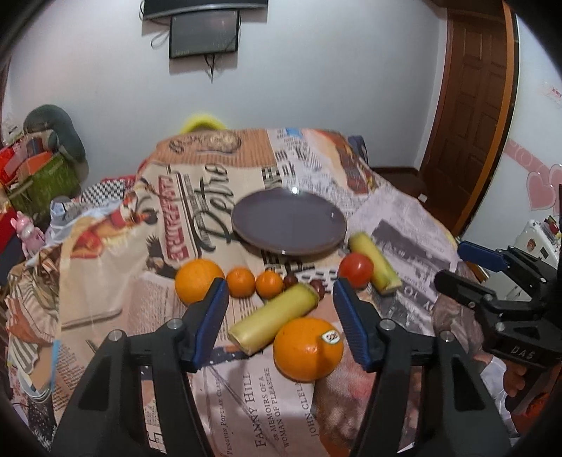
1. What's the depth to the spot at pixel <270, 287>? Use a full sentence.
The distance from the camera to the spot at pixel <270, 287> is 9.8 inches.
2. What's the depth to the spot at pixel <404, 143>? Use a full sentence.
The distance from the camera to the spot at pixel <404, 143> is 70.3 inches.
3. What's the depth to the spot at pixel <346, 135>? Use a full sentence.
The distance from the camera to the spot at pixel <346, 135> is 61.6 inches.
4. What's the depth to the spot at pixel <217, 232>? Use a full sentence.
The distance from the camera to the spot at pixel <217, 232> is 13.4 inches.
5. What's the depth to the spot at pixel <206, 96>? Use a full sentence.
The distance from the camera to the spot at pixel <206, 96> is 42.8 inches.
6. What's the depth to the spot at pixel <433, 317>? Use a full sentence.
The distance from the camera to the spot at pixel <433, 317> is 9.3 inches.
